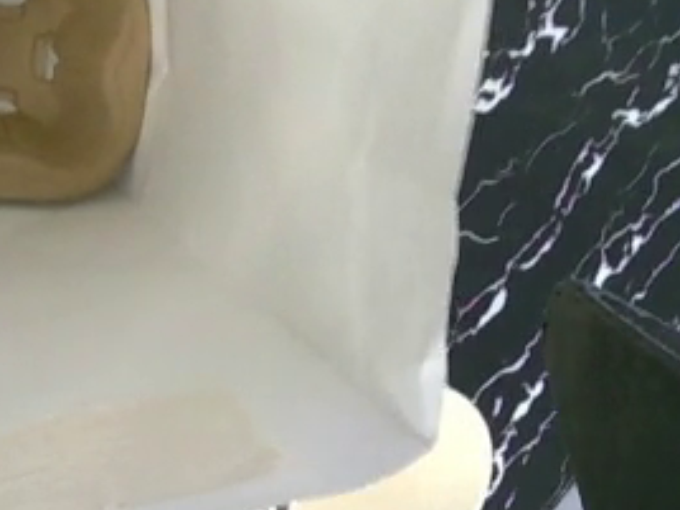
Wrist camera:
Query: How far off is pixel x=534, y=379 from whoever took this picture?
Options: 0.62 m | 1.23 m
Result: 0.62 m
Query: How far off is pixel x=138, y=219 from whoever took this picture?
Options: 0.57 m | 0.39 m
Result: 0.39 m
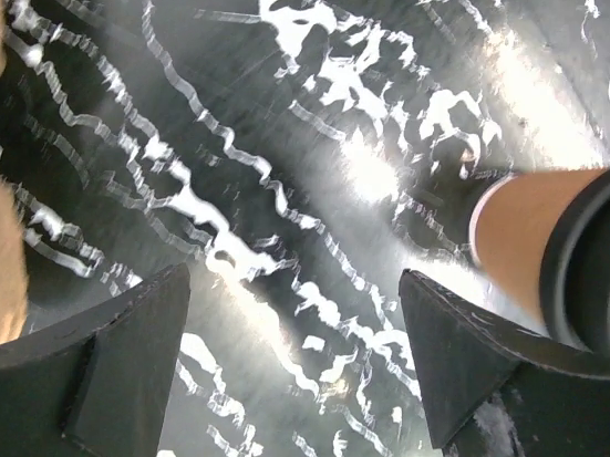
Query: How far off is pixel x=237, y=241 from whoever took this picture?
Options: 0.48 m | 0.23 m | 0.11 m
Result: 0.23 m
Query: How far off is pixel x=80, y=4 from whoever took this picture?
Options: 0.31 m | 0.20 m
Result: 0.20 m
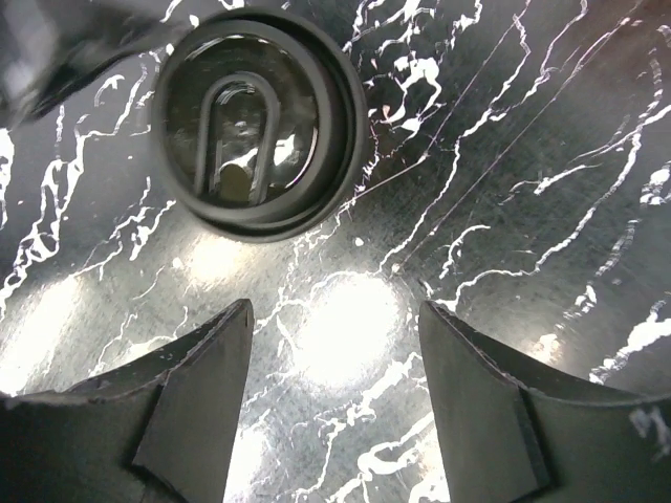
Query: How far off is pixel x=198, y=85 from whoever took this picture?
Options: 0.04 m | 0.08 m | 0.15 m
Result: 0.15 m
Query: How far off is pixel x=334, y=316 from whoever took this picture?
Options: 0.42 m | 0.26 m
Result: 0.26 m
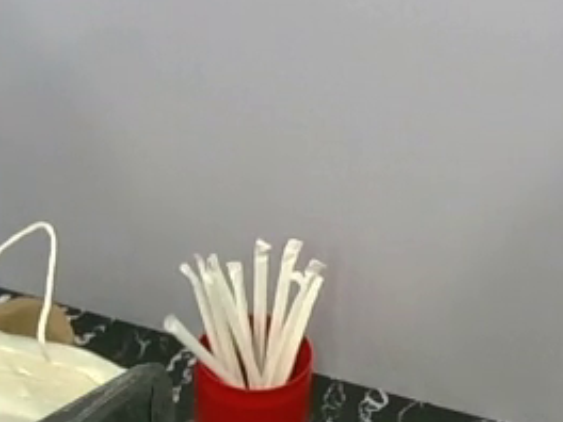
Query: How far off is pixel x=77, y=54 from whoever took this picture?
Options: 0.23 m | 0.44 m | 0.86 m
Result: 0.86 m
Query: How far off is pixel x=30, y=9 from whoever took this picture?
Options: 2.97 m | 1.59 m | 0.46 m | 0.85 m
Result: 0.85 m
